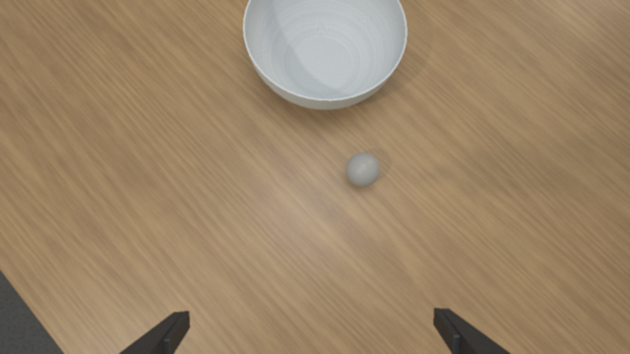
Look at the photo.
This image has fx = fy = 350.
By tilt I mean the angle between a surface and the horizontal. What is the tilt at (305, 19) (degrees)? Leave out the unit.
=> 39
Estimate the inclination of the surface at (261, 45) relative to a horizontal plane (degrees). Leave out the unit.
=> 54
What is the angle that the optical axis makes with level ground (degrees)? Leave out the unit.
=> 76
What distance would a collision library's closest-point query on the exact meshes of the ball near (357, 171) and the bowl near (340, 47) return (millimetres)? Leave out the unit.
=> 54
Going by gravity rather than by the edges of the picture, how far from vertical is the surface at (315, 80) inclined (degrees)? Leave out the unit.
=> 90
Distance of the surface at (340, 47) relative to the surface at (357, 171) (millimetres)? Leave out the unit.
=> 182
